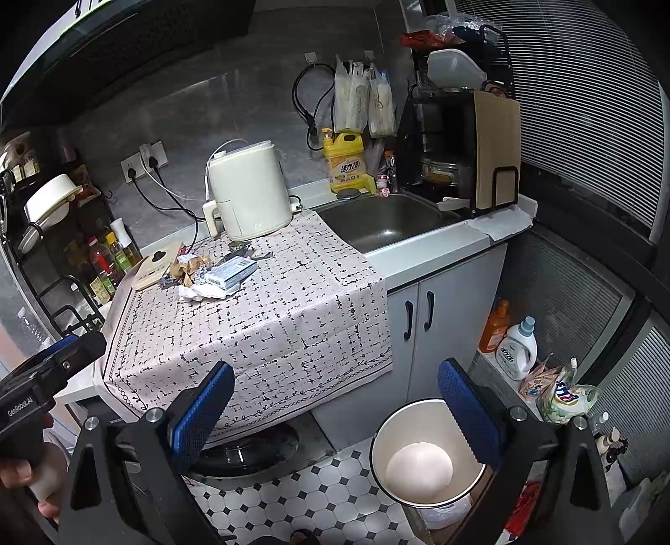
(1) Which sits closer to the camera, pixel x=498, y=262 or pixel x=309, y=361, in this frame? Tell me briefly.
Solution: The nearer one is pixel x=309, y=361.
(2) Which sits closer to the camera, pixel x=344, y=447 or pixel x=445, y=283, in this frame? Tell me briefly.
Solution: The nearer one is pixel x=445, y=283.
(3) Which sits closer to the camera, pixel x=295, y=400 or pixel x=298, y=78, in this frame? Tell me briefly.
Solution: The nearer one is pixel x=295, y=400.
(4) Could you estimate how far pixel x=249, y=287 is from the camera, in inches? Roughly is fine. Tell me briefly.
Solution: 21 inches from the camera.
